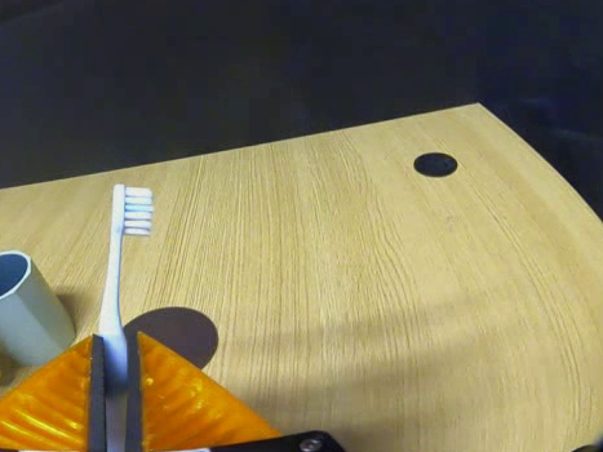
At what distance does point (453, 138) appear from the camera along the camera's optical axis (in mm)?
500

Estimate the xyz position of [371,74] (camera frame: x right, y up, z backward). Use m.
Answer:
(0.105, 0.209, -0.507)

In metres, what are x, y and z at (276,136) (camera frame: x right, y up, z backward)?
(-0.032, 0.141, -0.576)

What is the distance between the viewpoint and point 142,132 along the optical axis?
1.806ft

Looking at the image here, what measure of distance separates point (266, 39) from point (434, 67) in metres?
0.231

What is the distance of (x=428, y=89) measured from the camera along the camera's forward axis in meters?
0.529

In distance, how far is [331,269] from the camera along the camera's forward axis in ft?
1.233

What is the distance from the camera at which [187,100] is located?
516 mm

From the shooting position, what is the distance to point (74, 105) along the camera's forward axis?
50.3 centimetres

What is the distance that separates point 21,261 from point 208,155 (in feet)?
1.172

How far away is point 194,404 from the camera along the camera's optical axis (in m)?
0.105

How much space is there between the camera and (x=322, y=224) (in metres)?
0.428

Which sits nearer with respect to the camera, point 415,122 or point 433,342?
point 433,342

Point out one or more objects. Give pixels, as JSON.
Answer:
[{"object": "toothbrush", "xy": [114, 305]}]

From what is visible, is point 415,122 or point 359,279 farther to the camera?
point 415,122

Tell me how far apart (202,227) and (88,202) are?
0.692 feet

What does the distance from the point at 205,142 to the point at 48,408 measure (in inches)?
20.89

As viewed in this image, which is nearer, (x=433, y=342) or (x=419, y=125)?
(x=433, y=342)
